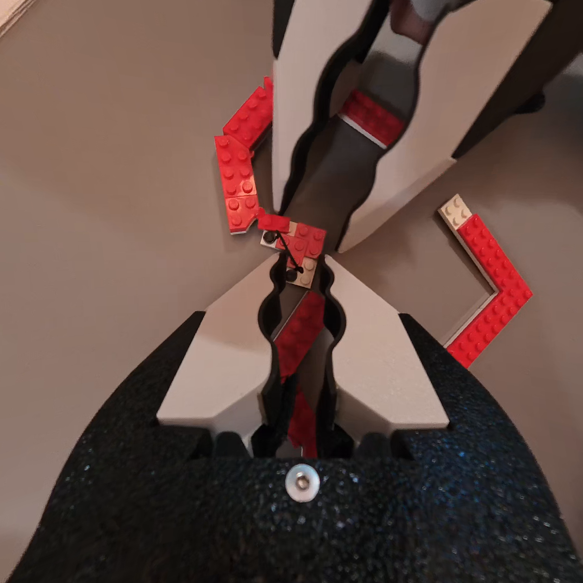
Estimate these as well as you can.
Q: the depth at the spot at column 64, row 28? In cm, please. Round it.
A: I'd estimate 14 cm.
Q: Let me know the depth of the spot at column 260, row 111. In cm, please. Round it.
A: I'd say 14 cm.
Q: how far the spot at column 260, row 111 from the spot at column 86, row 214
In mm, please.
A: Somewhere around 100 mm.
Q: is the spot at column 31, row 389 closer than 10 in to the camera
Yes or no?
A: Yes
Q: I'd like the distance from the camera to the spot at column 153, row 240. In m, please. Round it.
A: 0.14 m.
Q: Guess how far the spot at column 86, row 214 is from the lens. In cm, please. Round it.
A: 14 cm or so.
